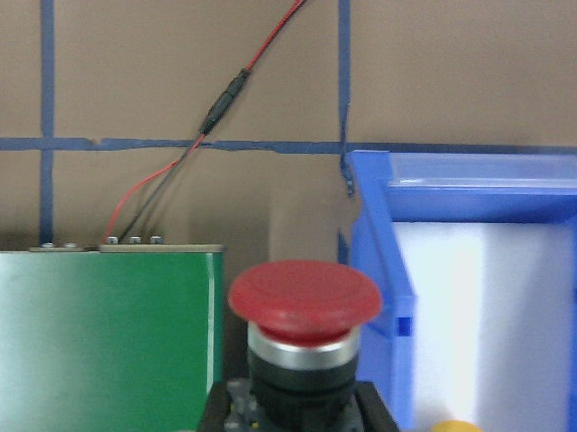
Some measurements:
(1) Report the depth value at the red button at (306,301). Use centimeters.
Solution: around 12.1 cm
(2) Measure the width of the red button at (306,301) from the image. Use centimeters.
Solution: around 4.1 cm
